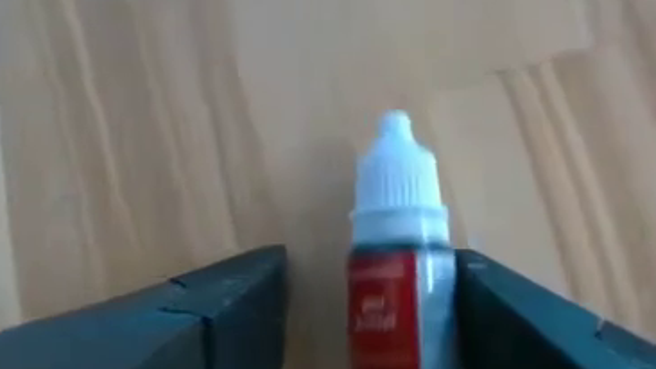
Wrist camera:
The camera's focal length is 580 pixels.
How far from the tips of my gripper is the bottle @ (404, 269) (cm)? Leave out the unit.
1.7
